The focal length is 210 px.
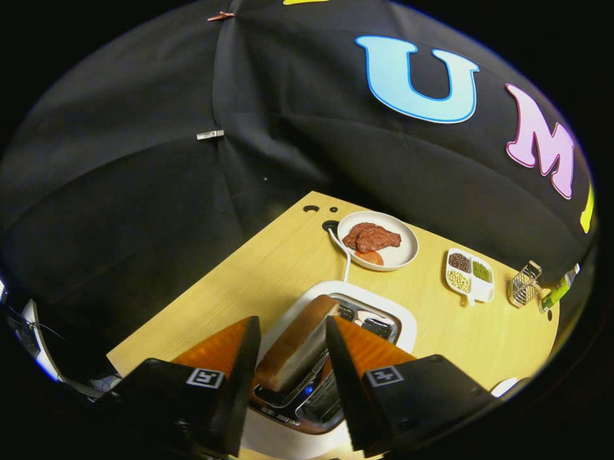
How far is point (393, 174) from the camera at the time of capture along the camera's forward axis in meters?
0.536

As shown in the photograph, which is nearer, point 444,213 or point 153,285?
point 444,213

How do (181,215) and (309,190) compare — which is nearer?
(181,215)

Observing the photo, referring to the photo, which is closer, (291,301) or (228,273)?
(291,301)

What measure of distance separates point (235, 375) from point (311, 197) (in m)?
0.628

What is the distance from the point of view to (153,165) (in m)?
0.457

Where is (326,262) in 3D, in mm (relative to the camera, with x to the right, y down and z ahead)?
(41, 77, 429)

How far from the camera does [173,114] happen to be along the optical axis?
42.7cm

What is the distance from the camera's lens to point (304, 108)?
52.9 centimetres

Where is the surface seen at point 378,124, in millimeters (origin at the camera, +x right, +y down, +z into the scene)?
(191, -322, 466)

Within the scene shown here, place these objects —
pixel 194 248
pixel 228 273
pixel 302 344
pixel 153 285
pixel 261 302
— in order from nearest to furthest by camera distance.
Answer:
pixel 302 344, pixel 261 302, pixel 228 273, pixel 153 285, pixel 194 248

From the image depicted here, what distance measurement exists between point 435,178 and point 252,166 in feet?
1.965

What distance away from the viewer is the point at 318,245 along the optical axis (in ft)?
1.558

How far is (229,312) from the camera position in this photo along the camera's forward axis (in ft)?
1.059

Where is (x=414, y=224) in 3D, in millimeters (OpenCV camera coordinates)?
(333, -22, 588)

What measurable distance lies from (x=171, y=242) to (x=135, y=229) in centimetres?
14.7

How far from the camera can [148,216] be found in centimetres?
49.6

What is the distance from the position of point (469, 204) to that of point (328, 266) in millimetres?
448

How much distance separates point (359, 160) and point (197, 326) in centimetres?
60.9

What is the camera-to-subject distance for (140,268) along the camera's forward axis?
509mm

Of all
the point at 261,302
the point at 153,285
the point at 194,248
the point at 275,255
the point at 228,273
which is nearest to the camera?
the point at 261,302

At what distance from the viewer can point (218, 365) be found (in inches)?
2.80

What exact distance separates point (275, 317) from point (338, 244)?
8.61 inches
